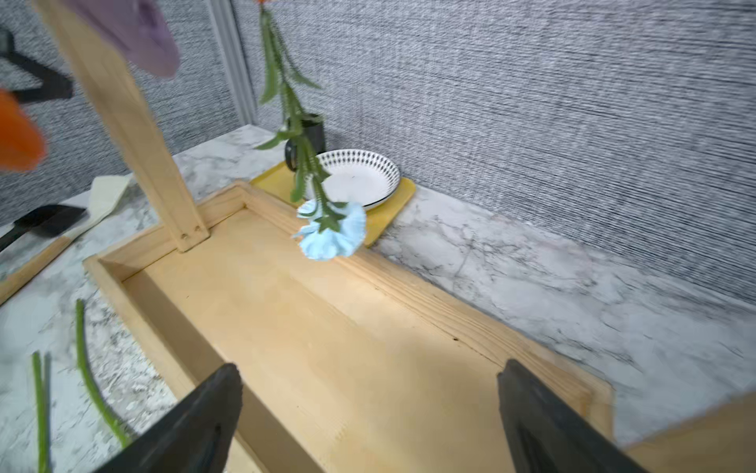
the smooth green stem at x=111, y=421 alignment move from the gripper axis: 262 mm left / 193 mm down.
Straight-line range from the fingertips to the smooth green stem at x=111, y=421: 338 mm.
